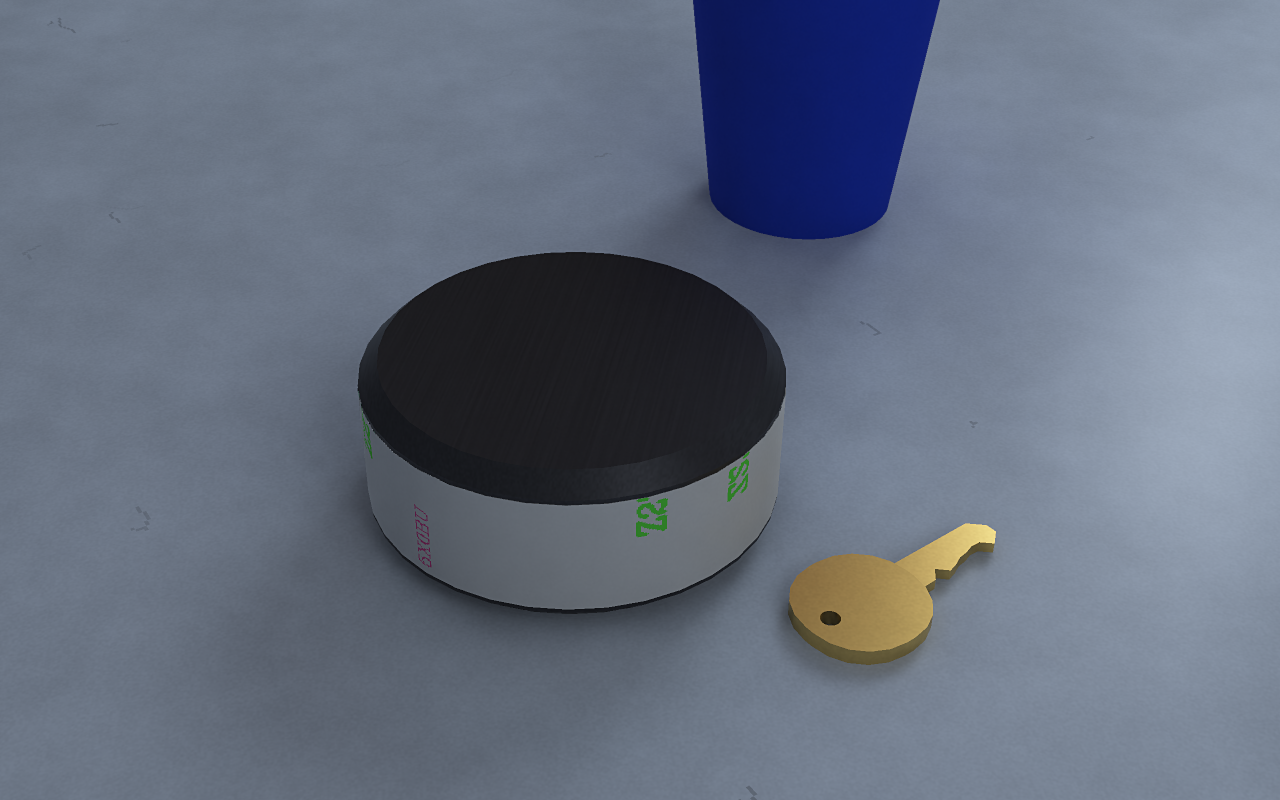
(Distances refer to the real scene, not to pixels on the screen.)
How far is the spot at pixel (811, 622) to the spot at pixel (641, 514)? Use a full sentence. distance from the spot at pixel (811, 622) to the spot at pixel (641, 514) is roughly 4.0 centimeters
distance from camera to the spot at pixel (811, 622)? Use a full sentence. Measured from the camera, the spot at pixel (811, 622) is 30.3 centimeters away.
Please verify whether the lens is less than 70 centimeters from the can at pixel (572, 431). yes
How far from the camera would you say the key at pixel (878, 598) is? Tell me briefly. The key at pixel (878, 598) sits 30.9 centimeters from the camera.
